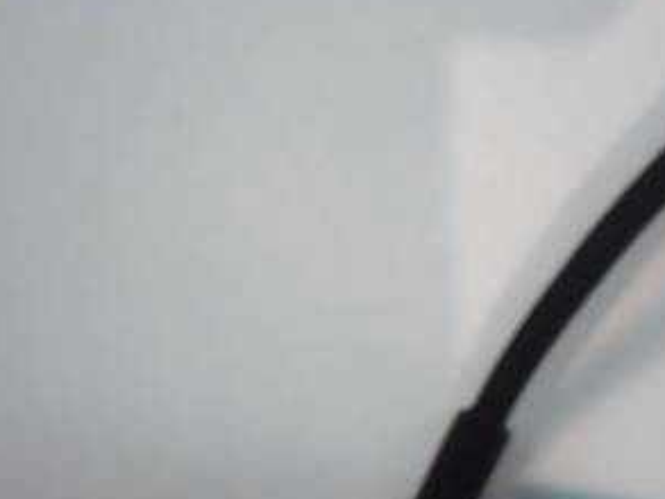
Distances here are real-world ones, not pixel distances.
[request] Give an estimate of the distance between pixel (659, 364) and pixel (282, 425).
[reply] It comes to 39 millimetres.
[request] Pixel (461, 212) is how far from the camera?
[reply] I'd estimate 97 millimetres.
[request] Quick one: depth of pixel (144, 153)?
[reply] 110 millimetres or so.
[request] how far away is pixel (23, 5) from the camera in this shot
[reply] That's 113 millimetres.
